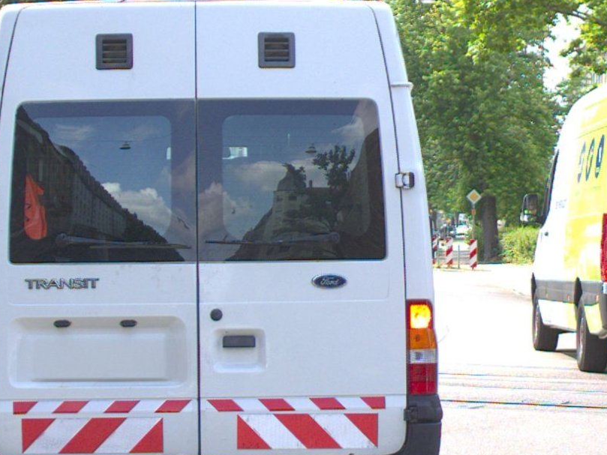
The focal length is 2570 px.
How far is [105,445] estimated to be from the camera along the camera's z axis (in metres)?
10.0

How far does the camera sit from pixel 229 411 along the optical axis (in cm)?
1003

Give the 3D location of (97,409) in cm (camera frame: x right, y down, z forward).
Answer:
(-80, 71, 1001)

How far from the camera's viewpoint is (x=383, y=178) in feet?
35.6

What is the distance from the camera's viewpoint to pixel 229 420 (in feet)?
32.9

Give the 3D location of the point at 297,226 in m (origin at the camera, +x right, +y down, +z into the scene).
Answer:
(-0.03, -0.01, 12.69)

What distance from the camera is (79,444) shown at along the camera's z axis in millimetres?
10012

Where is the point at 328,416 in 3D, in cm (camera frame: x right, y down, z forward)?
(10, 73, 1001)

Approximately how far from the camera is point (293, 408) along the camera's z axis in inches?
394

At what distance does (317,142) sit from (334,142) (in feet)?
0.33

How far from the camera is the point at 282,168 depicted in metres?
12.5

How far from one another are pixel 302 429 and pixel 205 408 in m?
0.39

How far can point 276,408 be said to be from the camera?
1000 cm

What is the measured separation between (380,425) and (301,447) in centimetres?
32

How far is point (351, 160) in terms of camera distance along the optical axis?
1266cm
